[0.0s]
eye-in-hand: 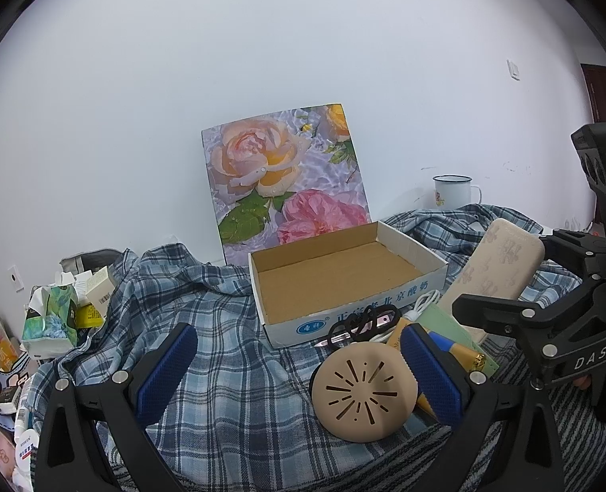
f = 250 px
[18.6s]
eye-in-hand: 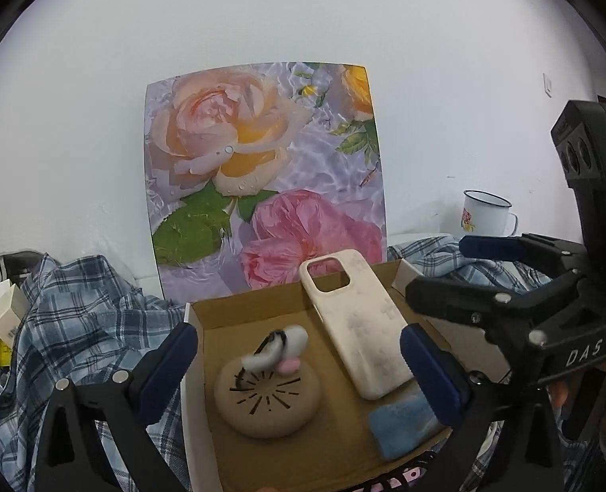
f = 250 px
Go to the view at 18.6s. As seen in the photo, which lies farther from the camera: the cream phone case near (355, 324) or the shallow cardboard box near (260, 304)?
The shallow cardboard box.
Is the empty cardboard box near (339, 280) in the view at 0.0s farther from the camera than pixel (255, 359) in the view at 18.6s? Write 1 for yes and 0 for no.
1
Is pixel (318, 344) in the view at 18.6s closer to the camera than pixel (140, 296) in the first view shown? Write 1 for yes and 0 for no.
1
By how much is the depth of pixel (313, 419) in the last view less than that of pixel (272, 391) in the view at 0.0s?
4.4 cm.
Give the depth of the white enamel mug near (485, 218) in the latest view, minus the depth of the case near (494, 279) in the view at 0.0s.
19.5 cm.
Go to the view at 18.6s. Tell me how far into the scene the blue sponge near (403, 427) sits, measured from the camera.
~11.4 cm.
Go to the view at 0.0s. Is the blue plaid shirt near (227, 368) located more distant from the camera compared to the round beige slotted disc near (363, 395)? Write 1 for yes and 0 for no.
1
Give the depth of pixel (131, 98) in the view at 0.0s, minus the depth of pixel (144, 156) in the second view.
14.2 cm.
